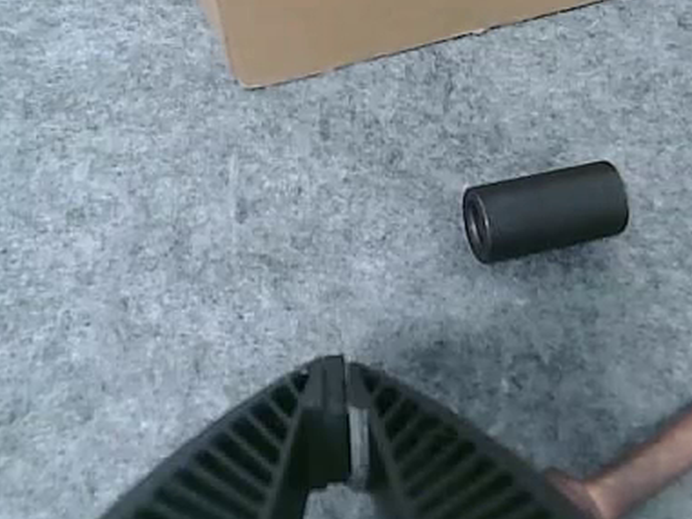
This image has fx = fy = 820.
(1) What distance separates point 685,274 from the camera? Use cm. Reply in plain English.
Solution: Roughly 19.0 centimetres.
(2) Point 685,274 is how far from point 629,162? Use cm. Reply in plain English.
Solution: Around 3.2 centimetres, point to point.
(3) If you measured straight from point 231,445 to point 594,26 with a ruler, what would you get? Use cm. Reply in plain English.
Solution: About 16.6 centimetres.
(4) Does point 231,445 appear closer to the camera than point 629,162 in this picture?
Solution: Yes
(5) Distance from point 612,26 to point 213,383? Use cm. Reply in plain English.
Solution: roughly 14.4 centimetres
